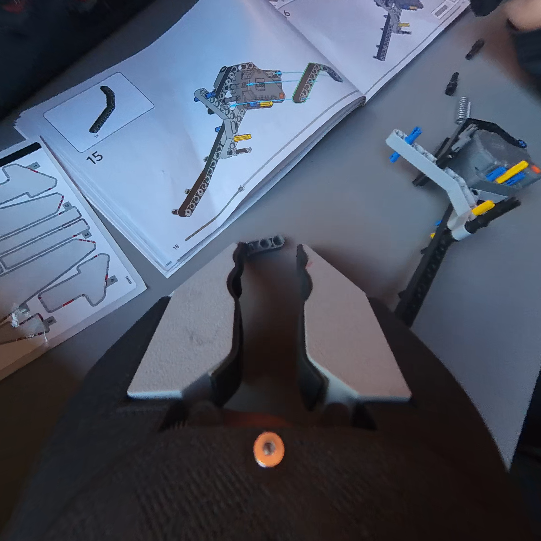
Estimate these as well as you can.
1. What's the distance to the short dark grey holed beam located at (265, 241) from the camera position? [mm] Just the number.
156
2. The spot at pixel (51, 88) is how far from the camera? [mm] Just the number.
159
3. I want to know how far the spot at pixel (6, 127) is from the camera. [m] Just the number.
0.148
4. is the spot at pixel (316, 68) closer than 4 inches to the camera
no
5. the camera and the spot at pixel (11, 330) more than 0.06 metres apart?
yes
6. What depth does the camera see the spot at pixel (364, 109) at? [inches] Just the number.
7.9
